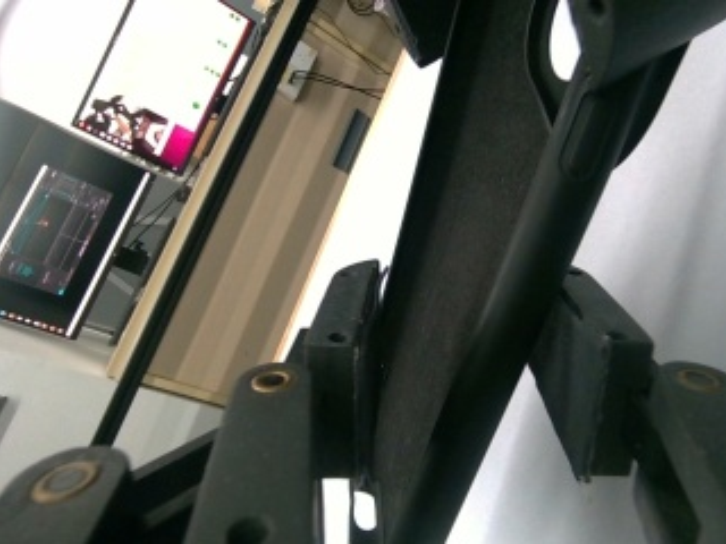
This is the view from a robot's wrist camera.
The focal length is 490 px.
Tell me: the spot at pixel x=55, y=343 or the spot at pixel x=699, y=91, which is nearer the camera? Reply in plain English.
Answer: Of the spot at pixel x=699, y=91 and the spot at pixel x=55, y=343, the one nearer the lens is the spot at pixel x=699, y=91.
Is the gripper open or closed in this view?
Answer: Open, with its fingers apart
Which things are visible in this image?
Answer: Black gripper fingers, a long black object, two monitors, cables, a desk
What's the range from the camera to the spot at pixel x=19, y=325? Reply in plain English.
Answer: Looking through the camera, the spot at pixel x=19, y=325 is about 163 cm away.
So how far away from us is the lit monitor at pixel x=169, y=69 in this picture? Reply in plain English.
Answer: From the look of it, the lit monitor at pixel x=169, y=69 is 173 cm from the camera.
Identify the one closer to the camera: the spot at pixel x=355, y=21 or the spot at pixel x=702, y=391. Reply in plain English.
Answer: Depth-wise, of the spot at pixel x=355, y=21 and the spot at pixel x=702, y=391, the nearer is the spot at pixel x=702, y=391.
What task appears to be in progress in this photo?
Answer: Gripping or positioning around a long black object
